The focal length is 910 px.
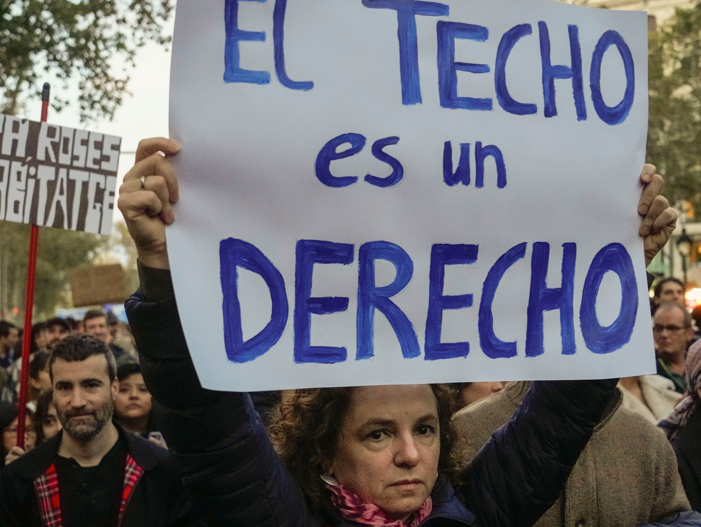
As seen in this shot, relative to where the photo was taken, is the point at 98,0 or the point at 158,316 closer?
the point at 158,316

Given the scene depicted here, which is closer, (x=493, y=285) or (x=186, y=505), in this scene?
(x=493, y=285)

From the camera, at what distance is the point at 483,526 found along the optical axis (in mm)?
2101

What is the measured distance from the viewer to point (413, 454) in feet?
6.30

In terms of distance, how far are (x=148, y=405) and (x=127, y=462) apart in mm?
1464

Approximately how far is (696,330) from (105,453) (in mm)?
5869

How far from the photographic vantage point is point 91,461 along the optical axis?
3.20 meters

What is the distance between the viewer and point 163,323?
66.8 inches

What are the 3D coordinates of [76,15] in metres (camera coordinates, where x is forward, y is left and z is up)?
(12.46, 3.78, 3.43)

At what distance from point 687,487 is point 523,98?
1.65m

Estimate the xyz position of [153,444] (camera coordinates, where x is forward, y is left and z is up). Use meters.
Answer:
(3.37, 0.73, -0.67)

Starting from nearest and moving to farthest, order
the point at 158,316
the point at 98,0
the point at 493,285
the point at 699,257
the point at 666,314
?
1. the point at 158,316
2. the point at 493,285
3. the point at 666,314
4. the point at 98,0
5. the point at 699,257

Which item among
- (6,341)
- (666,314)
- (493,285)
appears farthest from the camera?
(6,341)

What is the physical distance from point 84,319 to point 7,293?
150ft

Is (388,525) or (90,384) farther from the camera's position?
(90,384)

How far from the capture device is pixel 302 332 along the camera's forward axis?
1806mm

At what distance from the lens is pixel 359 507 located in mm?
1906

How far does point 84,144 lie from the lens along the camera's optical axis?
4952 millimetres

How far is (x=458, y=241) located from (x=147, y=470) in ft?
5.69

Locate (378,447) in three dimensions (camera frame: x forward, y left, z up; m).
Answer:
(1.95, -0.06, -0.39)

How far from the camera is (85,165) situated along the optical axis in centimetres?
493

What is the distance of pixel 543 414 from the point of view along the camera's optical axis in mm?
2132

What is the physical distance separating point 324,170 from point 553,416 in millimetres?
810
